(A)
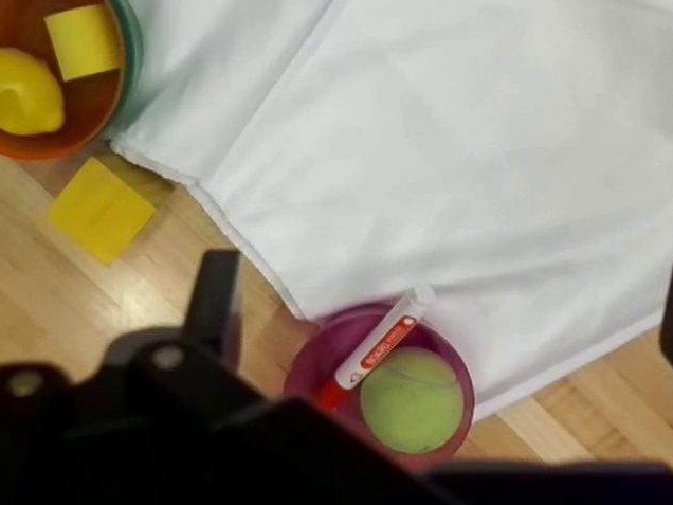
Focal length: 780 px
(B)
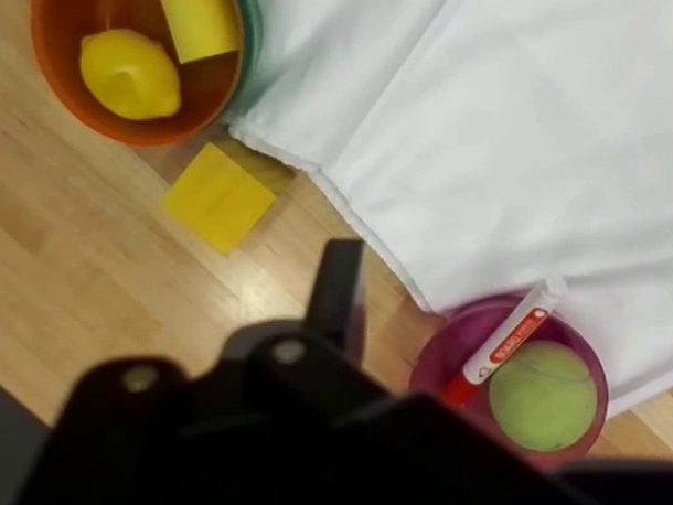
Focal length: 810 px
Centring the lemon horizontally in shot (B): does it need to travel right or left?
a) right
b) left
a
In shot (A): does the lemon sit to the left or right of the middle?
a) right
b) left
b
